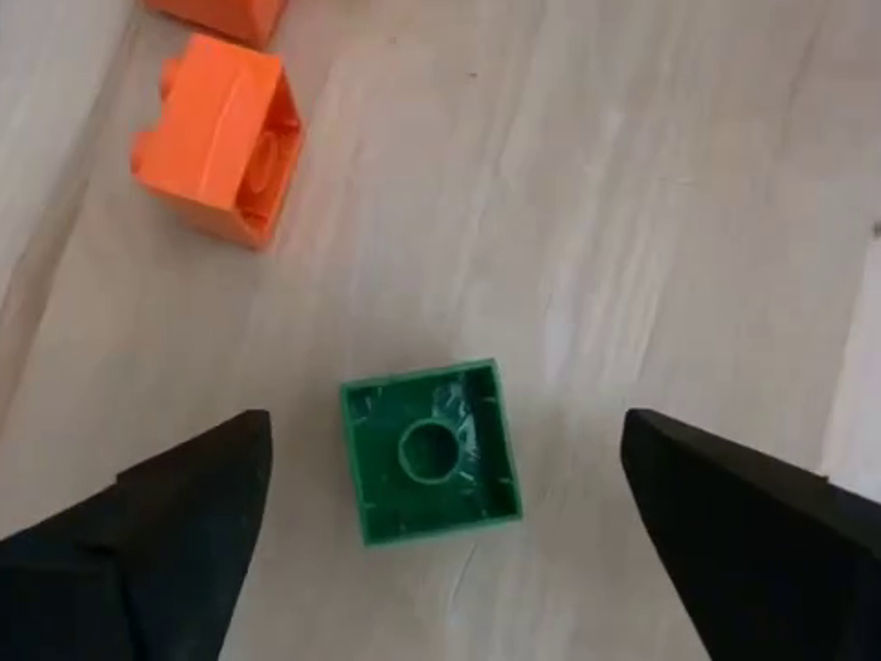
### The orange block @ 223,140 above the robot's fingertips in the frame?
yes

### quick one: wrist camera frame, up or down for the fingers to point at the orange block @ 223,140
up

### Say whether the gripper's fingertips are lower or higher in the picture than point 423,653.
higher

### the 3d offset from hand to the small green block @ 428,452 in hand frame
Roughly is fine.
left 0 centimetres, down 1 centimetre and forward 1 centimetre

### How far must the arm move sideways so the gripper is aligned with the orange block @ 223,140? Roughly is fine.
left 4 centimetres

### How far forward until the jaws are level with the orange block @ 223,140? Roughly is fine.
around 2 centimetres

